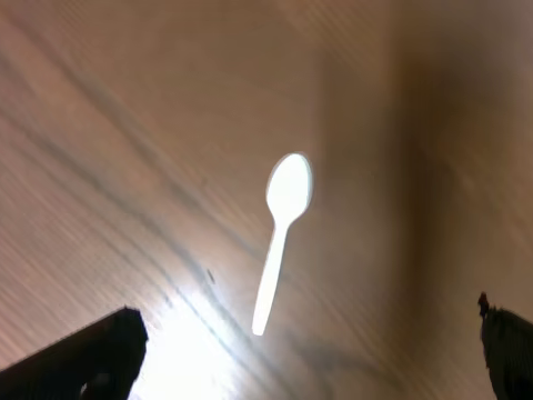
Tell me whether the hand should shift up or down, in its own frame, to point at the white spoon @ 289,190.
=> Down
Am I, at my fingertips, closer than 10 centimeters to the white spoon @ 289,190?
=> No
